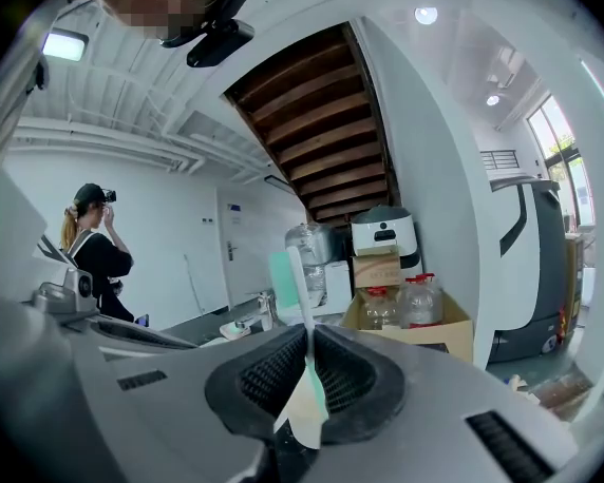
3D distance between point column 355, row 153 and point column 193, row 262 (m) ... 2.63
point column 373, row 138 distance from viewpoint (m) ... 1.55
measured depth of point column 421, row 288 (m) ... 0.78
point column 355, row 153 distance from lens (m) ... 1.70
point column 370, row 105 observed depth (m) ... 1.23
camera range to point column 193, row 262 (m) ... 2.10
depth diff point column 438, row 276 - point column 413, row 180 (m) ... -0.35
